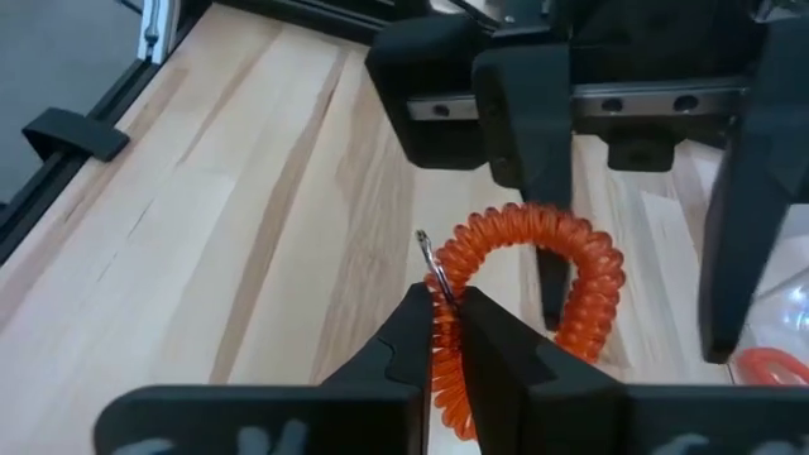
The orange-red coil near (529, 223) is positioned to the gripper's right.
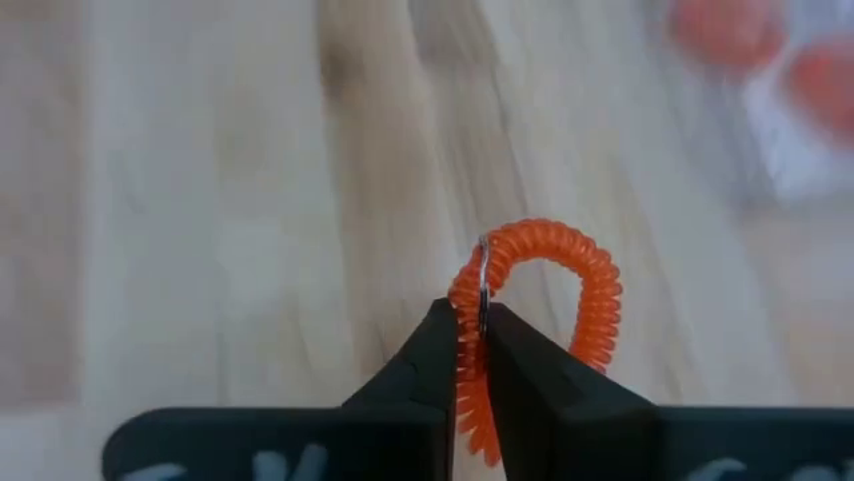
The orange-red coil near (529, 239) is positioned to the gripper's right.
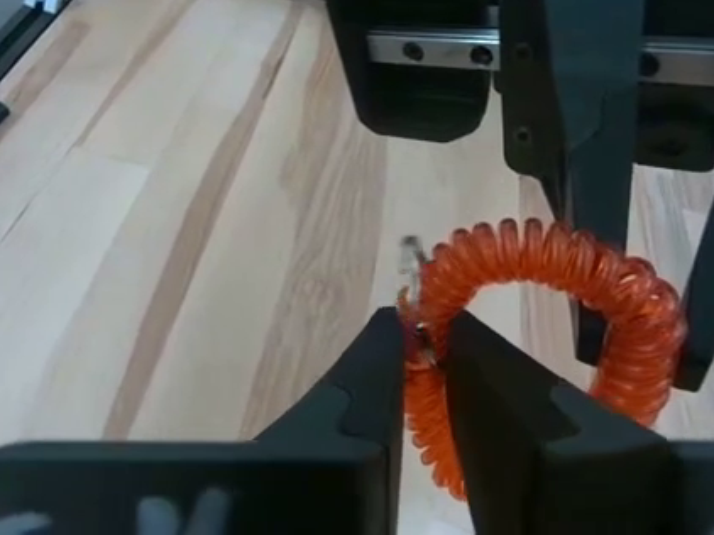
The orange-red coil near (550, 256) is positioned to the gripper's right.
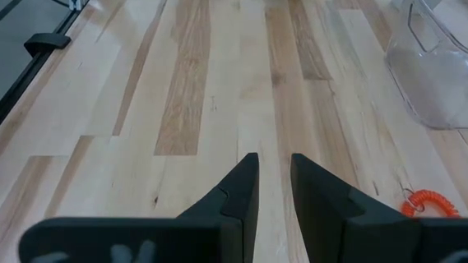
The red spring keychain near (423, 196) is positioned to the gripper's right.
